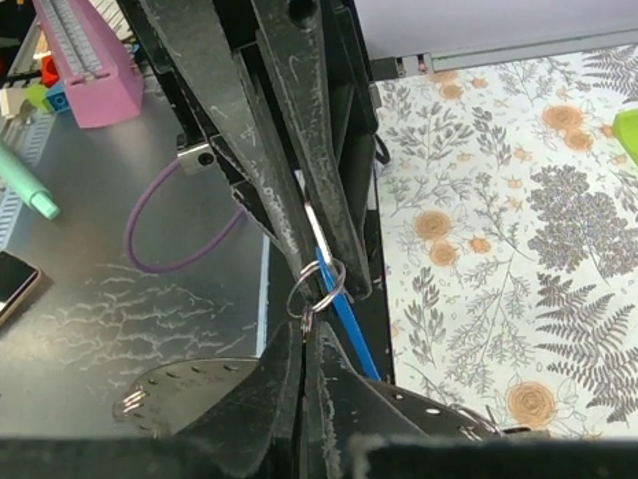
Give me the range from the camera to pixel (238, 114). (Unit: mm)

About 166 millimetres

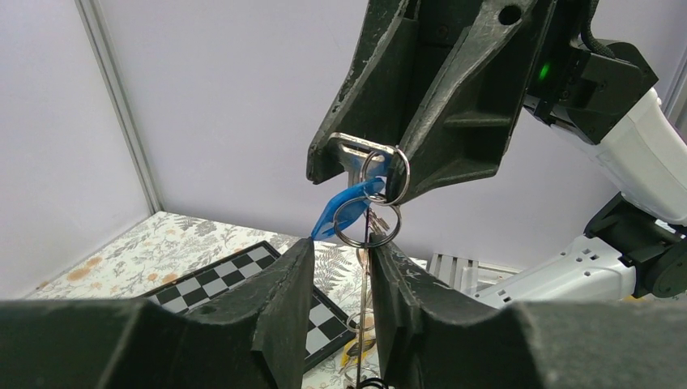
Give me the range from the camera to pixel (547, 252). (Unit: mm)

About 644 millimetres

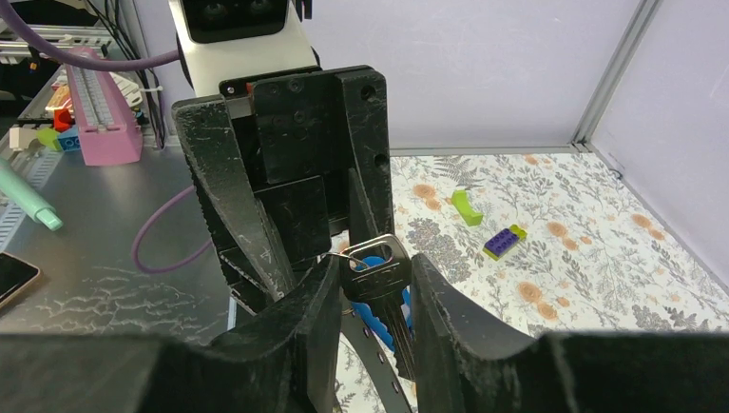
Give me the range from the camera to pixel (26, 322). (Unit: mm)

About 553 millimetres

